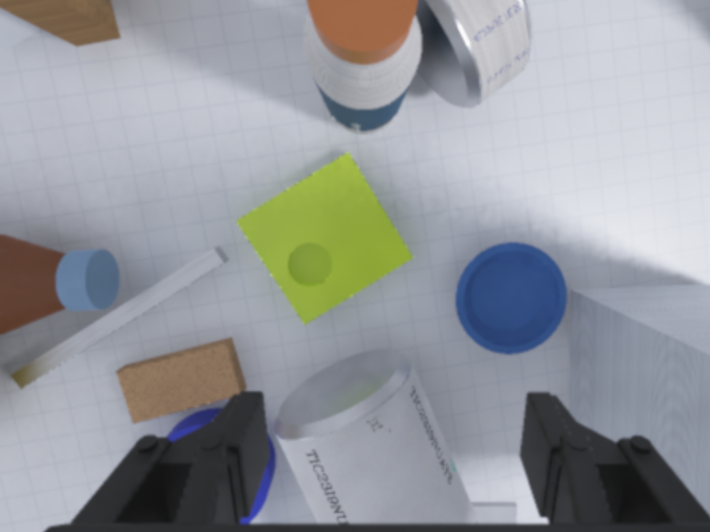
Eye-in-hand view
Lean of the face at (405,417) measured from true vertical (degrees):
44 deg
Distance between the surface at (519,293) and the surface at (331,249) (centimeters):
11 centimeters
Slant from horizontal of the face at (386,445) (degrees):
23 deg
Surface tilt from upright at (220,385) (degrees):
90 deg
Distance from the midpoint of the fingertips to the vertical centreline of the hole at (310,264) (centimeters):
5 centimeters
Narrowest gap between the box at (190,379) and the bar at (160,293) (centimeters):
2 centimeters
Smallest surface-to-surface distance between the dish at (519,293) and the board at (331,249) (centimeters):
3 centimeters
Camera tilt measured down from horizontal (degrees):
81 deg
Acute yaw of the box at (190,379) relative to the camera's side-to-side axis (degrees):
15 deg
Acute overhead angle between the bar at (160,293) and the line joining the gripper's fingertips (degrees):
32 deg
